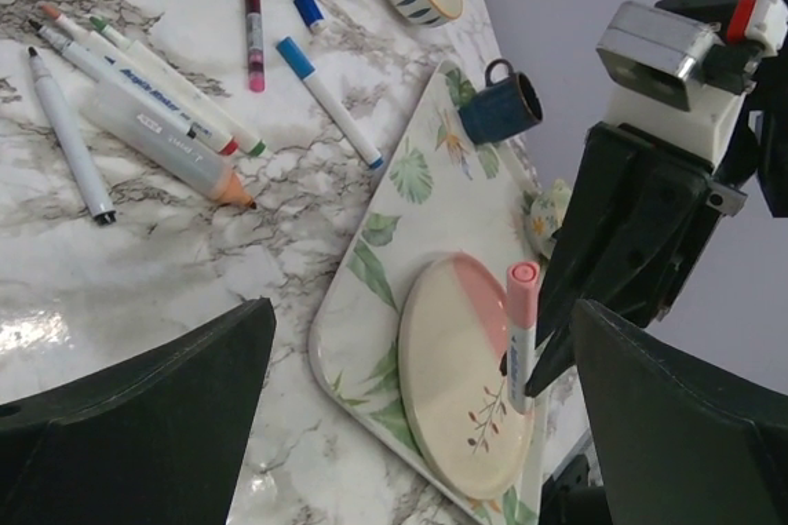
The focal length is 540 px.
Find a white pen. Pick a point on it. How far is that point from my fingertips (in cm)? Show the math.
Where the fingertips would meet: at (421, 314), depth: about 14.9 cm
White pen: at (59, 115), depth: about 24.9 cm
Forward = object depth - fingertip depth = 24.9 - 14.9 = 10.0 cm
Right of the fingertips: about -17.3 cm
Down from the fingertips: about -8.0 cm
Straight-line distance = sqrt(forward^2 + right^2 + down^2) = sqrt(10.0^2 + (-17.3)^2 + (-8.0)^2) = 21.5 cm
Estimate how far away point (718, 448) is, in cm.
7.1
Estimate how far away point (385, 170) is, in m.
0.475
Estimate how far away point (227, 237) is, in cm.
31.6
